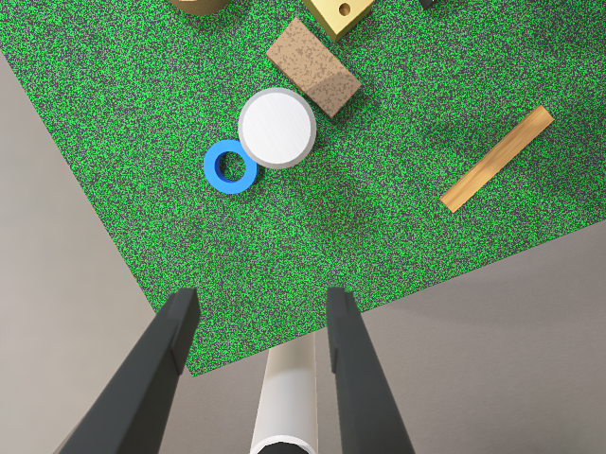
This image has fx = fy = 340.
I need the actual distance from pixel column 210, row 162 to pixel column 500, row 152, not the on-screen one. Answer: ~30 centimetres
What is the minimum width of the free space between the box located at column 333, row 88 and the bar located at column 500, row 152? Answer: ~14 centimetres
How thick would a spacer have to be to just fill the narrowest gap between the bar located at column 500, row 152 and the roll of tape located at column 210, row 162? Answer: ~20 centimetres
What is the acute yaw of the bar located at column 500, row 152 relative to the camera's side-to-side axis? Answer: ~47 deg
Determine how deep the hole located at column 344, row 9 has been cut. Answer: ~1 centimetre
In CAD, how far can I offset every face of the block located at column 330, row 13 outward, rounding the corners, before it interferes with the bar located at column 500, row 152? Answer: ~18 centimetres
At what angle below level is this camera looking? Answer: ~76 deg
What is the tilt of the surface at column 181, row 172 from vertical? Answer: ~90 deg
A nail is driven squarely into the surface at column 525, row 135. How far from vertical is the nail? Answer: ~0 deg
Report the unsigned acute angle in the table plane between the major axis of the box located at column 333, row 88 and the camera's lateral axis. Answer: ~43 deg
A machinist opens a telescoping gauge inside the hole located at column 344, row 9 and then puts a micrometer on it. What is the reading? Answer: ~1 centimetre
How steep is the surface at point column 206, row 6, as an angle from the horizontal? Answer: ~89 deg
